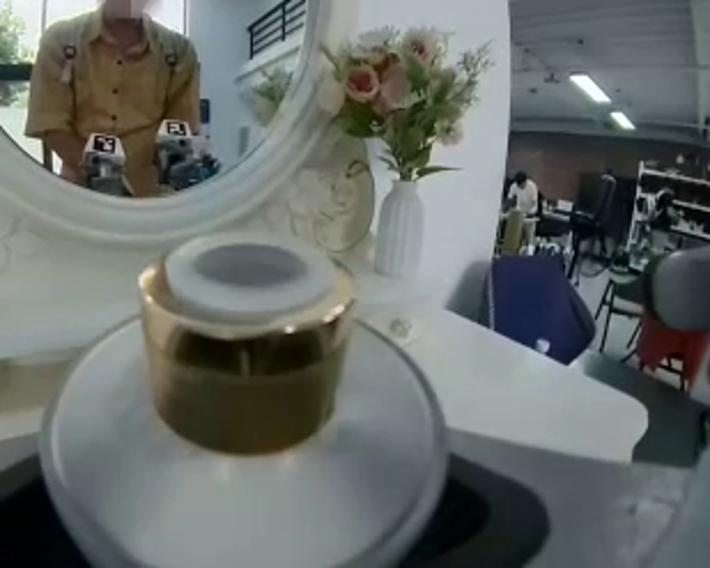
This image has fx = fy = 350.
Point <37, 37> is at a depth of 19.0 centimeters.
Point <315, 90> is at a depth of 37.9 centimeters.
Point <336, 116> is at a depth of 40.4 centimeters.
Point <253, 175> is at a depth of 38.1 centimeters.
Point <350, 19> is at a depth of 39.8 centimeters.
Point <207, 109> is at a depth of 34.3 centimeters.
